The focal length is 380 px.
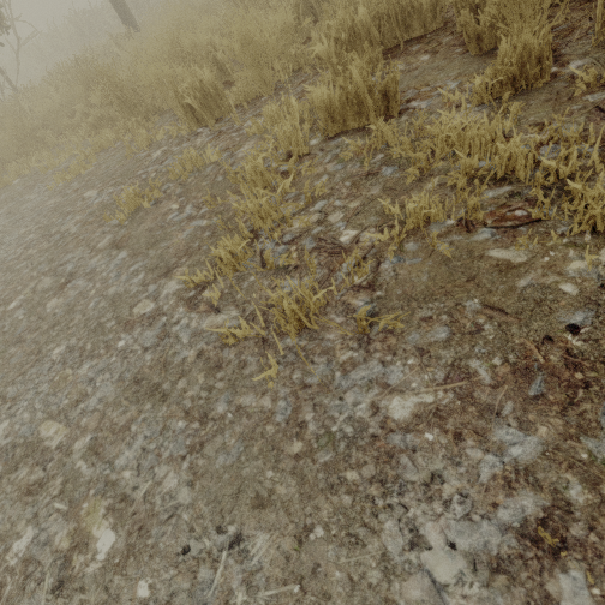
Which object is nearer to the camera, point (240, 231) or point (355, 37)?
point (240, 231)

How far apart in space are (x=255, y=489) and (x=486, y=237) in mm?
1239

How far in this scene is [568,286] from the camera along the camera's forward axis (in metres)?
1.24

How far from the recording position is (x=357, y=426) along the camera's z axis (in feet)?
3.78

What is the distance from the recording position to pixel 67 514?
1295 mm

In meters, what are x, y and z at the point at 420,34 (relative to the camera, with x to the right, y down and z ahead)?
(0.97, -2.20, 3.42)

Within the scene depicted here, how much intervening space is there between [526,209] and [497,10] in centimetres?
162

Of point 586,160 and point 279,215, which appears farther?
point 279,215

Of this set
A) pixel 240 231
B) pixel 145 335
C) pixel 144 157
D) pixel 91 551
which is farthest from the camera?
pixel 144 157

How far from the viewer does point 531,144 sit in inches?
65.3

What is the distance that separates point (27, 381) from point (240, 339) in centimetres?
132

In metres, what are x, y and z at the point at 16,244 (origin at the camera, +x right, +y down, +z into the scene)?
(-2.88, -0.57, 3.81)

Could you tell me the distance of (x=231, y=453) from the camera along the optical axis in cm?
124

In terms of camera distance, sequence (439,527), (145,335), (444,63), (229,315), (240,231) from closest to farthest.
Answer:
(439,527)
(229,315)
(145,335)
(240,231)
(444,63)

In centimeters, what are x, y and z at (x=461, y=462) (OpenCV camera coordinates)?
(41, 42, 98)

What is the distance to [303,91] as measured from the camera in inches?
142

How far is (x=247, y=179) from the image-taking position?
2671 mm

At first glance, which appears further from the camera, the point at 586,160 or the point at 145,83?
the point at 145,83

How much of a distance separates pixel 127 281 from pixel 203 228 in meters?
0.58

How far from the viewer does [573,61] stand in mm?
2193

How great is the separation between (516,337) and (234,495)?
98 centimetres

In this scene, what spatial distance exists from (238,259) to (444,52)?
7.42 ft

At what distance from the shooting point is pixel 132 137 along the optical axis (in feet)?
16.5
